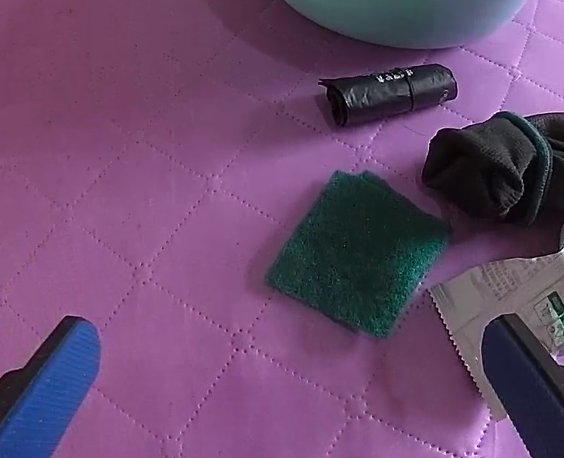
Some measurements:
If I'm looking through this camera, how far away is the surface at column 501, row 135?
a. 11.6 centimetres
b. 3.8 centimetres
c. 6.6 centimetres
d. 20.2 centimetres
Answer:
d.
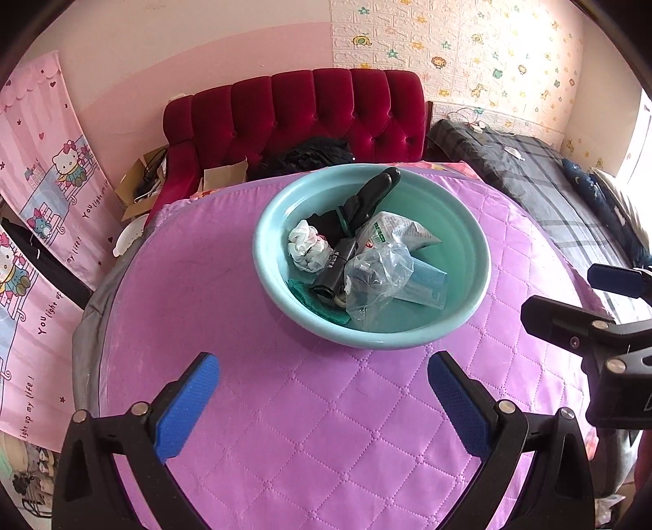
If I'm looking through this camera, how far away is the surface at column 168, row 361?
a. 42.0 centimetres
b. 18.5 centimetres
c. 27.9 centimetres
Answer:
c.
